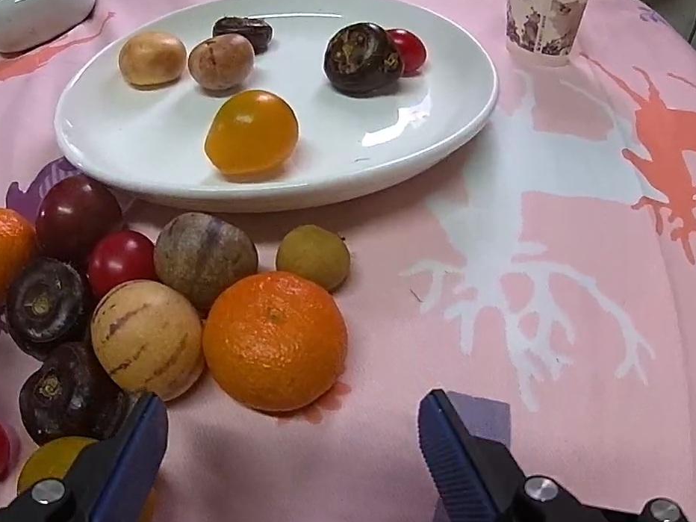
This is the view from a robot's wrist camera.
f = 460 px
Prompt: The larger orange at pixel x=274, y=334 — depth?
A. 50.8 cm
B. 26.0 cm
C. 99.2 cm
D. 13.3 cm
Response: D

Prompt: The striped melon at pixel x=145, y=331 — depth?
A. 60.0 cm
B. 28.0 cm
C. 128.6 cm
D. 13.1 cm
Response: D

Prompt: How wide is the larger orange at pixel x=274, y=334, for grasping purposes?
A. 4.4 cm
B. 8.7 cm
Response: A

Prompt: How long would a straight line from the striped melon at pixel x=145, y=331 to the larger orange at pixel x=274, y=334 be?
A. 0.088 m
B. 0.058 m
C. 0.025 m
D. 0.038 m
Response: D

